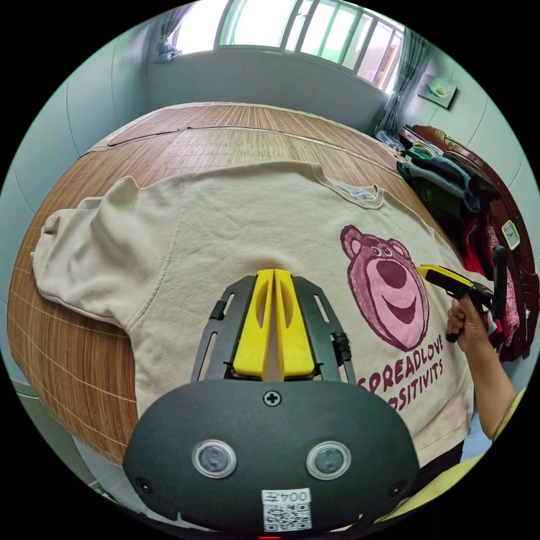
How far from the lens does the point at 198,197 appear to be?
224 mm

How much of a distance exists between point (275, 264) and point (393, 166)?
3.411ft

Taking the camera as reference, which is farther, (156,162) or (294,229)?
(156,162)

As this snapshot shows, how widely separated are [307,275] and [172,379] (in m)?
0.197

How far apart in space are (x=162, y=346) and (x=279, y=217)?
230 millimetres

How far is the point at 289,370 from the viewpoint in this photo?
61mm

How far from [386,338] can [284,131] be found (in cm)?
69.7

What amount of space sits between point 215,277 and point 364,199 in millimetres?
374

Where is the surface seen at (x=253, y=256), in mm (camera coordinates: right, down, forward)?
(-23, -23, 199)

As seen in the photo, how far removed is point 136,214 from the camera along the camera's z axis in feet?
0.638

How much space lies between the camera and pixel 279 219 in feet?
0.771

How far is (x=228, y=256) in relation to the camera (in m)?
0.193

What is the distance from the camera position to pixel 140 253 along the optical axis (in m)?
0.166

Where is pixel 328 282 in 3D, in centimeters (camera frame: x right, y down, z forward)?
(7.5, 1.0, 20.3)

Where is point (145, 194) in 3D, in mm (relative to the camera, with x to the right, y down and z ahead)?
(-231, -147, 215)

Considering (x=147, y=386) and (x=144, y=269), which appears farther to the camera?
(x=144, y=269)

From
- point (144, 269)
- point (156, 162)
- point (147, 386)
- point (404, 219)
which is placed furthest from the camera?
point (404, 219)

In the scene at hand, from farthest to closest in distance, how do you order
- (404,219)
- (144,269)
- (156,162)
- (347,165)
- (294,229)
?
(347,165) → (404,219) → (156,162) → (294,229) → (144,269)

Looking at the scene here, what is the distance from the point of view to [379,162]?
0.573 meters

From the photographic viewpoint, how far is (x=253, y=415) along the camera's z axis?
0.132 feet

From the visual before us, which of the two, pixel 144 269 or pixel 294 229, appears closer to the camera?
pixel 144 269

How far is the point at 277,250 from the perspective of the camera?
0.209 meters

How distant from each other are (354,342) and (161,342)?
0.221m
